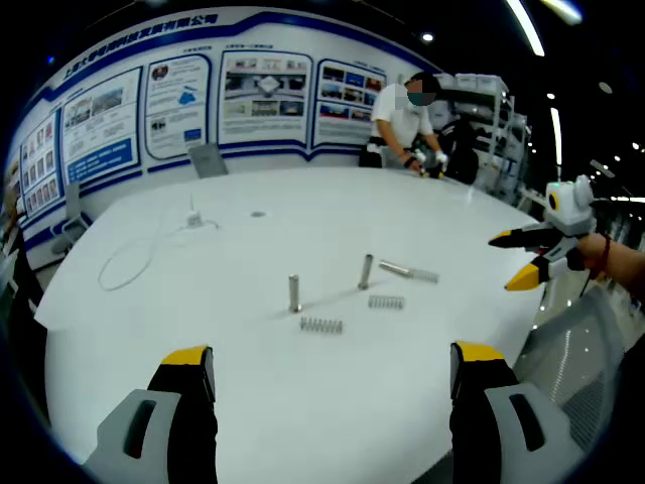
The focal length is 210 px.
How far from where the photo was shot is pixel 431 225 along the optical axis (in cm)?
58.2

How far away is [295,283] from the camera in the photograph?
253 millimetres

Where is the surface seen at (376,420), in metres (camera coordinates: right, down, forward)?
(0.048, 0.172, 0.155)

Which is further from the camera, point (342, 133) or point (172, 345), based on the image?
point (342, 133)

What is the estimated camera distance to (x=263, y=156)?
6.705ft

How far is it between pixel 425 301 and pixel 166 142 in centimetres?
234.4

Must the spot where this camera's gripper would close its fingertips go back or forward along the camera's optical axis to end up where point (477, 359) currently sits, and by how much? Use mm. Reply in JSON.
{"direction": "back", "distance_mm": 46}

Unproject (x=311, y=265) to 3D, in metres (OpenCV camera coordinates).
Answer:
(-0.028, 0.033, 0.372)

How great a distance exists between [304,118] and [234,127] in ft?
2.516

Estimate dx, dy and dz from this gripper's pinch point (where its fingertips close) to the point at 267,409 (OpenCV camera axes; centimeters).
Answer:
(-6.3, 10.2, 4.4)

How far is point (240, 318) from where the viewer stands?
25.8cm

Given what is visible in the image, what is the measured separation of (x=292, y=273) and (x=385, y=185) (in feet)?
2.449

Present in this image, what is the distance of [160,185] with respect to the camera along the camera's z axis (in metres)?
1.626

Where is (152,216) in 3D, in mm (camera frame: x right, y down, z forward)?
(-559, -98, 505)

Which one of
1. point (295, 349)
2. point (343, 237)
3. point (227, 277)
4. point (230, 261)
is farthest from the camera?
point (343, 237)

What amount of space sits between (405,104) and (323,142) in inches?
48.76

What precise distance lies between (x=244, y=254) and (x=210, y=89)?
6.764ft

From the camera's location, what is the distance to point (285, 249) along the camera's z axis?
0.410 m

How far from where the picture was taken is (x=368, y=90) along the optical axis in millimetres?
2127

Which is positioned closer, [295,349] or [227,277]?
[295,349]

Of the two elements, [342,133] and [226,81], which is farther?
[342,133]

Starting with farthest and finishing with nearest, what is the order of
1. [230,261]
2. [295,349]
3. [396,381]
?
[230,261] > [295,349] > [396,381]

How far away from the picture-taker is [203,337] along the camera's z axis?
0.220m

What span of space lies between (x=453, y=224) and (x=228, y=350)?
2.260 feet

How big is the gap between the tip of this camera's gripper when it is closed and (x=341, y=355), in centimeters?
12.9

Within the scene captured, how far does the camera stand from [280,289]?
12.33 inches

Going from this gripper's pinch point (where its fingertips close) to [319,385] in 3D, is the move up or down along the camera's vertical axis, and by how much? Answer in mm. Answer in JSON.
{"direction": "down", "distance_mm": 87}
